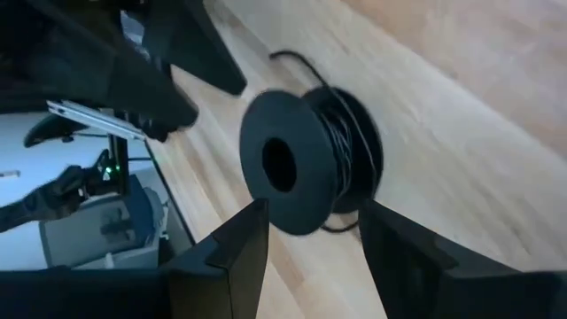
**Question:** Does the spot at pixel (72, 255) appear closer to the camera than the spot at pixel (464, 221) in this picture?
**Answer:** nope

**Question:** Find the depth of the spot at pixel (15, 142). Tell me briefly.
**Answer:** 224 cm.

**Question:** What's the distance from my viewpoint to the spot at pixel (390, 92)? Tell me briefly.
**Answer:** Looks like 12 cm.

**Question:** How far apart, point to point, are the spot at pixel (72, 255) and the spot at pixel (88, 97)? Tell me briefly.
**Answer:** Looks like 261 cm.

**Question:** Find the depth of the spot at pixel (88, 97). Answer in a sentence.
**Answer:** It's about 11 cm away.

